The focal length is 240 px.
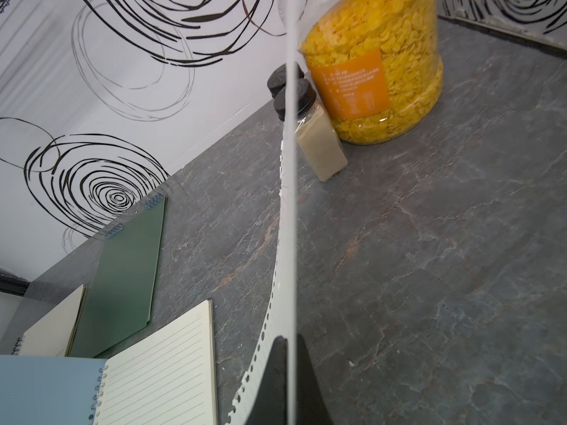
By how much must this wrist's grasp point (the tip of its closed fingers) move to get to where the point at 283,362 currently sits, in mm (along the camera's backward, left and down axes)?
(18, 3, -5)

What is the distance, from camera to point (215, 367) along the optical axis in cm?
25.2

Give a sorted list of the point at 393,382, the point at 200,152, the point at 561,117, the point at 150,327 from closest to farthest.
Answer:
the point at 393,382 → the point at 561,117 → the point at 150,327 → the point at 200,152

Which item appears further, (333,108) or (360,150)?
(360,150)

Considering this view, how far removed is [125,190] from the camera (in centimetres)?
60.9

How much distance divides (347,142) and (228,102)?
31.8cm

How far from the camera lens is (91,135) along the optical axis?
0.513m

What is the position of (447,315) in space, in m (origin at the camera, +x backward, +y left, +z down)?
(-0.173, -0.121, 0.071)

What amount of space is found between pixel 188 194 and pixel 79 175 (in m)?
0.308

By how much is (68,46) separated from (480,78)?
0.617 meters

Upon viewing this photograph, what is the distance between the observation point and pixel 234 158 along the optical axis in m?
0.448

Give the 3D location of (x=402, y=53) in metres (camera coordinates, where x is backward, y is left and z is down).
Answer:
(-0.208, -0.106, -0.132)

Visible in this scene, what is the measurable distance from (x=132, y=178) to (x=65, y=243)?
0.302m

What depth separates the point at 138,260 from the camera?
441 millimetres

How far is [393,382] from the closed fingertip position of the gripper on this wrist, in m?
0.126

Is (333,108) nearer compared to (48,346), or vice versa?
(333,108)

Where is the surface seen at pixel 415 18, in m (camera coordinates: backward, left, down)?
(-0.194, -0.110, -0.150)

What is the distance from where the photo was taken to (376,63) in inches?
8.23

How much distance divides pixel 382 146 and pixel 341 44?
11.9 cm

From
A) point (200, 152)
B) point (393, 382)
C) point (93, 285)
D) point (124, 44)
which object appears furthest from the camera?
point (200, 152)

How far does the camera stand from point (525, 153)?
0.649 ft

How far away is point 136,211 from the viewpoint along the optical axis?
21.92 inches

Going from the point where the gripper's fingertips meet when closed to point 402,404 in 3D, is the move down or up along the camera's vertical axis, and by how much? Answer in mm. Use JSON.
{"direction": "down", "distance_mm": 74}

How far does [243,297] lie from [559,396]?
251mm

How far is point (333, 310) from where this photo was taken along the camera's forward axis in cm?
21.8

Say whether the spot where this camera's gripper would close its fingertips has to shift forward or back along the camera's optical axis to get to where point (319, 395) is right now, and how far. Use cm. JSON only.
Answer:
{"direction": "back", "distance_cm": 3.0}

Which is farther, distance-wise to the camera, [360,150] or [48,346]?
[48,346]
